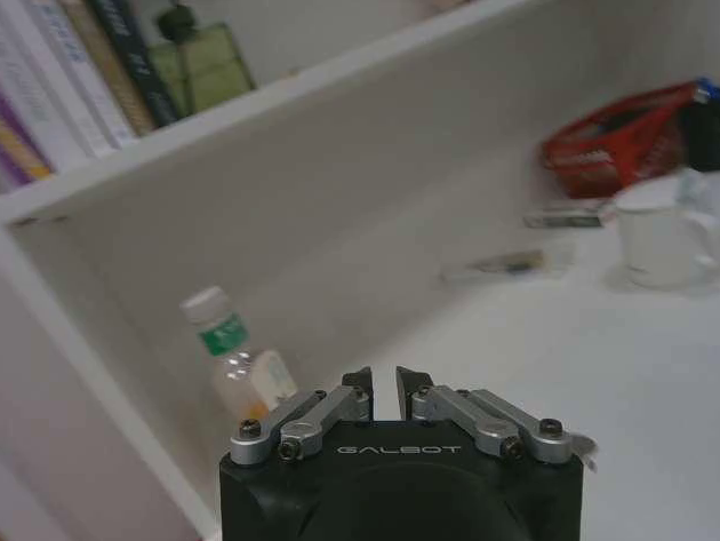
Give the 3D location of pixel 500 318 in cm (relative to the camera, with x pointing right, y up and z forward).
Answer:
(17.5, -6.0, 56.2)

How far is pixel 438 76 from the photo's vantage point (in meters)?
0.734

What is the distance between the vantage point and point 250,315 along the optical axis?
0.652 meters

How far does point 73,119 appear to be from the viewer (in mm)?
386

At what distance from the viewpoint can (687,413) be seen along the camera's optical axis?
32.3 cm

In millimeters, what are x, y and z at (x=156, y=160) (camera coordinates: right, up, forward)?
(-173, 93, 381)

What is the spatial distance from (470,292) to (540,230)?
0.658 ft

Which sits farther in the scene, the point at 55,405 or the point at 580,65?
the point at 580,65

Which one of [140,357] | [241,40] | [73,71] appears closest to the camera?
[73,71]

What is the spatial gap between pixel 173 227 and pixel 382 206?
1.021 feet

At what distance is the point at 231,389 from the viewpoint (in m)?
0.428

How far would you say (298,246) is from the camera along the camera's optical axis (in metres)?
0.670

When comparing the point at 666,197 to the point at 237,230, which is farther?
the point at 237,230

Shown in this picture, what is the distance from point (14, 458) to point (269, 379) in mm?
395

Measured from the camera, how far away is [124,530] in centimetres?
62.6

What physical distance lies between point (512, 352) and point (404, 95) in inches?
17.39

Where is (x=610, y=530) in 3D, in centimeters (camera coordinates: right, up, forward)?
(15.5, -16.0, 27.2)

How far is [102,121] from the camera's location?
1.290 ft

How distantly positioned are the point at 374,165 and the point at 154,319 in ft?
1.280

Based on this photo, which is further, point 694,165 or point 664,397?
point 694,165

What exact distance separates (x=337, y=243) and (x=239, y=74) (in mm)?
283

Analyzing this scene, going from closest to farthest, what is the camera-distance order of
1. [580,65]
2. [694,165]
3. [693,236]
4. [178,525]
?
1. [693,236]
2. [178,525]
3. [694,165]
4. [580,65]

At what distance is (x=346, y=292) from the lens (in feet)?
2.326
